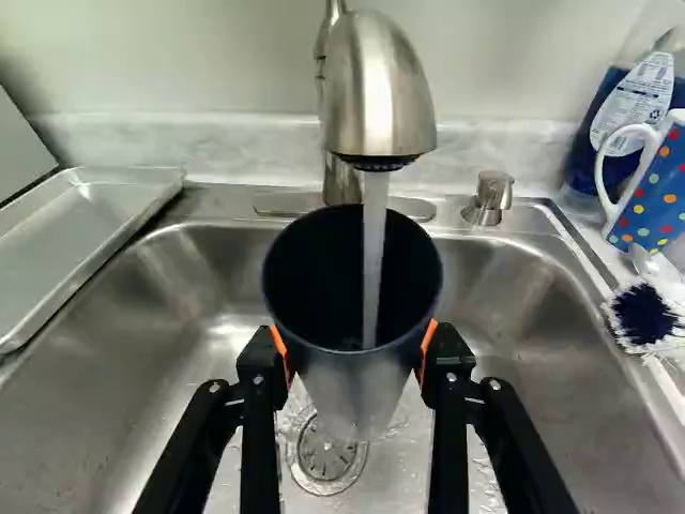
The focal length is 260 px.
**The spot at pixel x=110, y=402 — depth (cm)?**
approx. 29.7 cm

**Distance, the spot at pixel x=526, y=196 to the spot at pixel x=87, y=136 (cm)?**
approx. 71.8 cm

**Say the depth of the spot at pixel x=91, y=352. In cm, please.**
approx. 27.4 cm

**What's the range from the camera to the spot at pixel x=521, y=354 (cm)?**
approx. 33.9 cm

